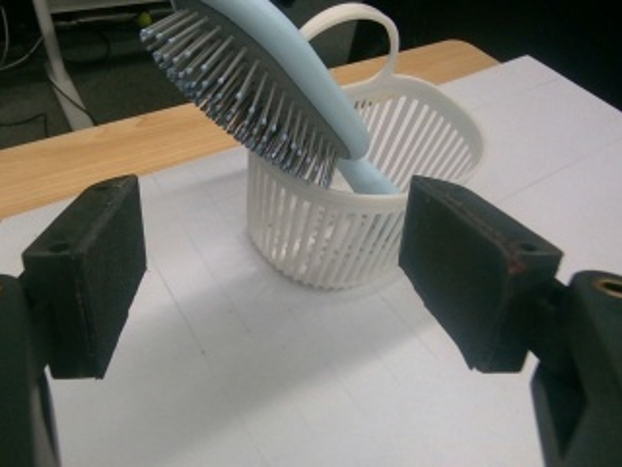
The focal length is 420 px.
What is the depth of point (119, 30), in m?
1.802
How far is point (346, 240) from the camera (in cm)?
23.0
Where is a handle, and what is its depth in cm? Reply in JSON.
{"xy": [317, 24], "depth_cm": 21.7}
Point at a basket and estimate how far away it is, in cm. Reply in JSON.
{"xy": [325, 232], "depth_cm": 22.9}
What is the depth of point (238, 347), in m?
0.247
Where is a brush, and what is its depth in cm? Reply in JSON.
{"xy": [234, 53], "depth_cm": 15.0}
